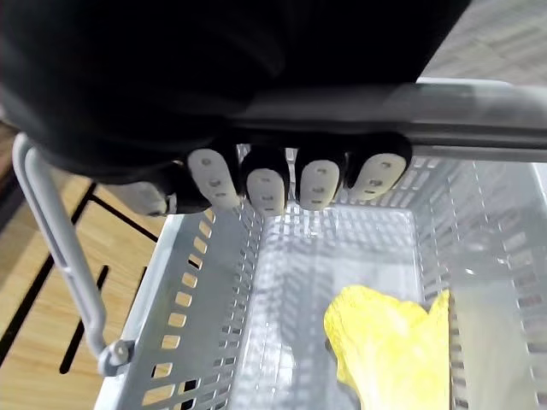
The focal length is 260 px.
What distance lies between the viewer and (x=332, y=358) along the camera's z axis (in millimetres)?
273

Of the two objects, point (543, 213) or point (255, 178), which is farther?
point (543, 213)

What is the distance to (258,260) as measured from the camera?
0.351 m

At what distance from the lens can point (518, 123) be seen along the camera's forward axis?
0.203ft

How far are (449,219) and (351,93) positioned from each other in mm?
235

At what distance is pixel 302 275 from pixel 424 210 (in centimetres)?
16.3

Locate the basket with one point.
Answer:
(197, 316)

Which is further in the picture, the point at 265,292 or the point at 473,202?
the point at 265,292

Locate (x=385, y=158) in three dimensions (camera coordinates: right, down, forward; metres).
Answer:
(0.032, -0.015, 0.069)

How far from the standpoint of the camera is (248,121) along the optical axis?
69 millimetres

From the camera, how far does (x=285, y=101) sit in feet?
0.216

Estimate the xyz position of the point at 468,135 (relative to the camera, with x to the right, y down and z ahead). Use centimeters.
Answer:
(5.3, -2.1, 6.7)

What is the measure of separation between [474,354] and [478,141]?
0.594 feet

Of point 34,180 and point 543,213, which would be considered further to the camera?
point 543,213

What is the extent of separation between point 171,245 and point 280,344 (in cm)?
19.4

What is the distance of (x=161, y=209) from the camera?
3.55 inches

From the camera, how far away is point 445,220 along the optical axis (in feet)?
0.815

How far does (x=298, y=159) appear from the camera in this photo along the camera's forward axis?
0.076m
